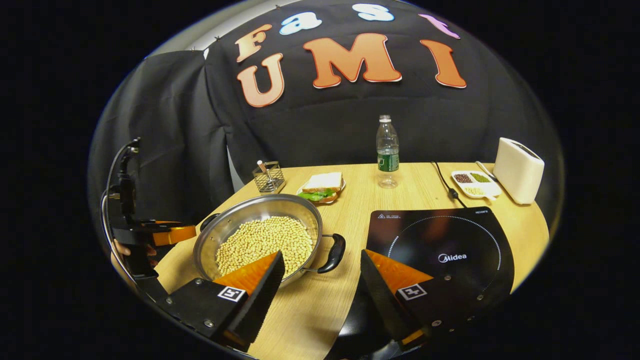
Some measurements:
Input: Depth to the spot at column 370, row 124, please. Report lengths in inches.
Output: approx. 23.9 inches
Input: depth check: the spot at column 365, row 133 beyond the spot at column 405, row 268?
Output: yes
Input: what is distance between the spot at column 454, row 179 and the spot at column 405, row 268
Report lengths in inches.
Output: approx. 17.7 inches
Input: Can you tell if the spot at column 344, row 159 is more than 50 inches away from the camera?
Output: no
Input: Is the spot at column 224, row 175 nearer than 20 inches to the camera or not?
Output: no
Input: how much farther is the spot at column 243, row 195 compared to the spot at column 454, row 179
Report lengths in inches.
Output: approx. 9.4 inches
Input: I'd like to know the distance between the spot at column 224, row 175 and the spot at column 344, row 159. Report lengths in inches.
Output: approx. 28.1 inches
